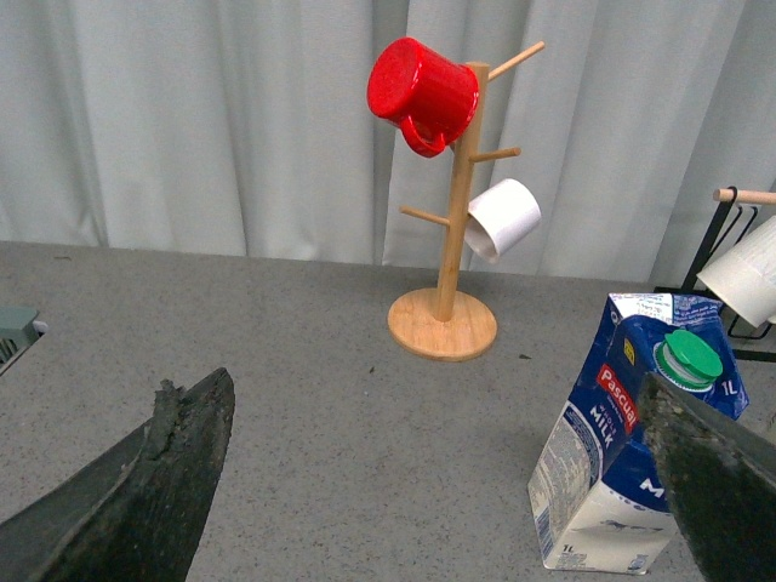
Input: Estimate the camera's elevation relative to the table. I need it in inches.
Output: 13.9 inches
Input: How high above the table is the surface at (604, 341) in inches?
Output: 6.8 inches
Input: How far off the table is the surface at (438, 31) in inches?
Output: 11.8 inches
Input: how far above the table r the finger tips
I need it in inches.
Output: 11.1 inches
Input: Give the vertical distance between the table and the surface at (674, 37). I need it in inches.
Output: 12.2 inches
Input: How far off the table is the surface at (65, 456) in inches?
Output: 0.0 inches
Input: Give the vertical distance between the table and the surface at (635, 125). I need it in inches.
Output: 8.5 inches
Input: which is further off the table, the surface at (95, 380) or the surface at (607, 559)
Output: the surface at (607, 559)
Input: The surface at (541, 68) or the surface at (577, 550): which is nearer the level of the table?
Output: the surface at (577, 550)
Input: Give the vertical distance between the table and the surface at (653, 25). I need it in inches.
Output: 12.6 inches
